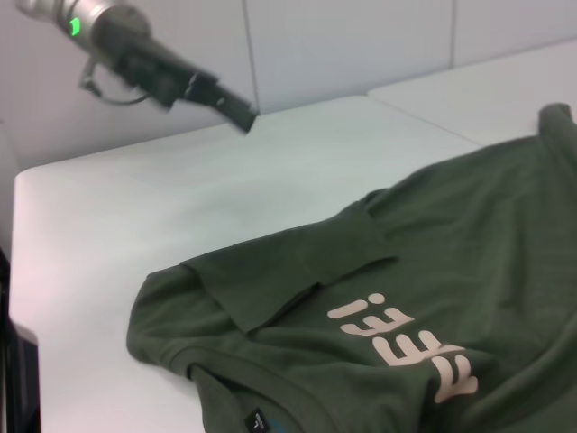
Between the folded sleeve near column 271, row 271 and the point at column 244, row 326, what's the distance? Tell me briefly.
Answer:
~0.084 meters
depth of the shirt near column 424, row 271
Tell me briefly.
Answer:
0.494 meters.
Which one is closer up, the point at column 194, row 253 or the point at column 244, row 326? Tell me briefly.
Answer:
Closer: the point at column 244, row 326
Note to self: check how much farther the point at column 358, row 14 is from the camera than the folded sleeve near column 271, row 271. Tell me briefly.
Answer:
Roughly 0.408 meters.
Which is the more distant of the point at column 389, row 70 and the point at column 434, row 345? Tell me briefly.
Answer:
The point at column 389, row 70, I'd say.
Determine whether the point at column 251, row 189 or the point at column 425, row 202 is closer to the camera. Answer in a sentence.
Answer:
The point at column 425, row 202 is the nearer one.
Determine the distance from the point at column 434, row 345 to the shirt near column 424, row 271. Tell me briefly.
Answer:
About 0.095 meters apart.
